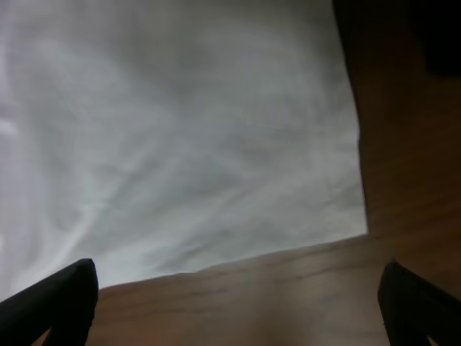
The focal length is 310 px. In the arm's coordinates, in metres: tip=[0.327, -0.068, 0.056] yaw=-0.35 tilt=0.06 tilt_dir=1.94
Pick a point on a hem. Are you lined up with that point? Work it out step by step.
Hem: pixel (252, 255)
Spot straight below the gripper: (243, 189)
Offset right in the picture ≈ 0.005 m
Offset up in the picture ≈ -0.042 m
Picture right, in the arm's axes = (cos(yaw), sin(yaw)) = (cos(-0.35), sin(-0.35)) = (0.939, -0.343)
Picture up, in the arm's axes = (-sin(yaw), cos(yaw)) = (0.343, 0.939)
Move = offset right × picture right + offset up × picture up = 0.005 × (0.939, -0.343) + (-0.042) × (0.343, 0.939) = (-0.010, -0.041) m
New position = tip + move = (0.327, -0.068) + (-0.010, -0.041) = (0.317, -0.109) m
Distance to move = √((-0.010)² + (-0.041)²) = 0.042 m
Lined up (within 0.02 m)? 0.042 ≥ 0.02, so no
